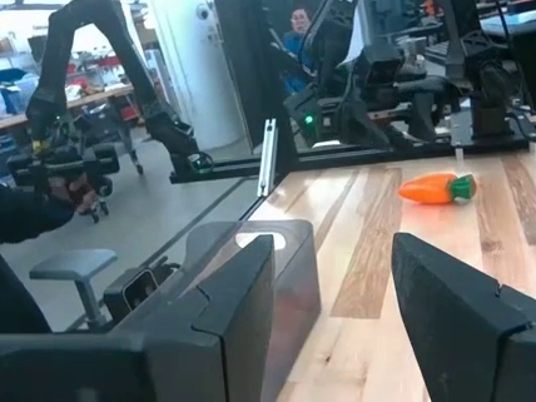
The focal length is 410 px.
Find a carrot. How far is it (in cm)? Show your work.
Pixel: (437, 188)
Edges: (400, 188), (475, 188)
Span in pixels = 475 - 400 = 75 px
Physical span ≈ 9.1 cm
Distance from the camera = focal length · physical span / span in pixels = 410 · 9.1 / 75 = 49.7 cm
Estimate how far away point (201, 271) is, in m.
0.410
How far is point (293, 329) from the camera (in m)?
0.318
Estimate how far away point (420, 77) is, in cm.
55.6
